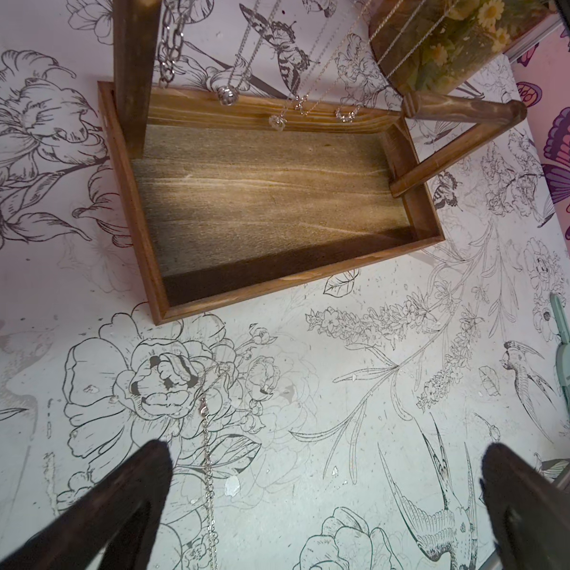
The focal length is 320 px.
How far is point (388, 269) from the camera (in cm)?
36.0
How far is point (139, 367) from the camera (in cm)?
21.4
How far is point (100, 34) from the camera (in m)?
0.247
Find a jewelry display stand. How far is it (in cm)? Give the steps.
Pixel: (258, 210)
Opposite edges: (109, 149), (440, 241)
Size in pixels = sqrt((440 - 109)**2 + (241 - 149)**2) = 344 px
Physical size ~ 30.6 cm
Depth = focal length * physical size / size in pixels = 320 * 30.6 / 344 = 28.5 cm
